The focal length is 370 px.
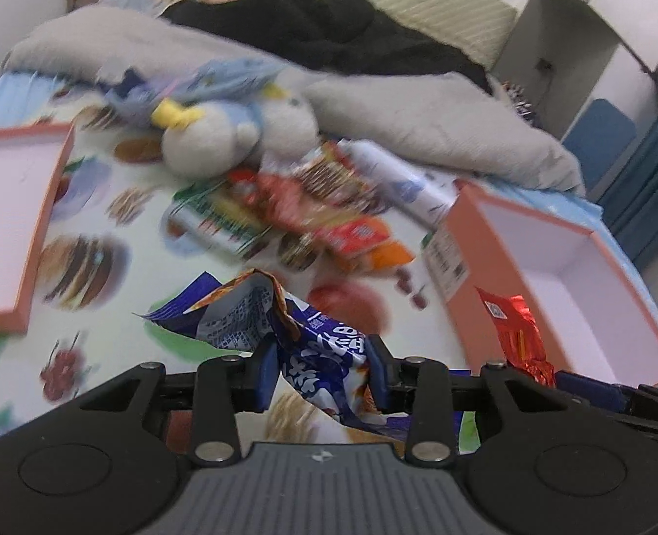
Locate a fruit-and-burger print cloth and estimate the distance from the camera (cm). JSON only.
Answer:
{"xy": [94, 341], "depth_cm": 26.2}

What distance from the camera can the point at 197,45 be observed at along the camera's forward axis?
1.929 feet

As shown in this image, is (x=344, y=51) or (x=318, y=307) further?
(x=344, y=51)

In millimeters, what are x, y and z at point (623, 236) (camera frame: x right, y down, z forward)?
(2044, -195, 1930)

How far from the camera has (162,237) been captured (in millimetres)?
368

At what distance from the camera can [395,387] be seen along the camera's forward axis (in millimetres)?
104

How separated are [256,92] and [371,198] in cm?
22.0

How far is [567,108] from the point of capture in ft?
5.58

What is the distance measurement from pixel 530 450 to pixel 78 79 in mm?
796

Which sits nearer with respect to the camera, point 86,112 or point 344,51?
point 86,112

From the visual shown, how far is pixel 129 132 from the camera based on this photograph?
468 millimetres

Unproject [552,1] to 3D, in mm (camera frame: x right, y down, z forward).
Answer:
(1347, -1567, 1441)

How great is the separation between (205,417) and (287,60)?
2.443ft

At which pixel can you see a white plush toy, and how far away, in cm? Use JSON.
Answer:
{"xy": [222, 138], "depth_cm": 39.6}

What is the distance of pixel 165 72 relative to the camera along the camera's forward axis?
0.51 m

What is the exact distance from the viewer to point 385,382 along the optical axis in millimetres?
108

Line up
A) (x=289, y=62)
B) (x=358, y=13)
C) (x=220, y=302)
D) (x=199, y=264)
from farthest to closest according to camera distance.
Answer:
(x=358, y=13) > (x=289, y=62) > (x=199, y=264) > (x=220, y=302)

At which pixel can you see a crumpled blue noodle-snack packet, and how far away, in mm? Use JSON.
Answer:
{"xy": [324, 358], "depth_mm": 136}

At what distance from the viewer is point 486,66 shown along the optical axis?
5.944 feet

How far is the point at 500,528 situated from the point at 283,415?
0.865 feet
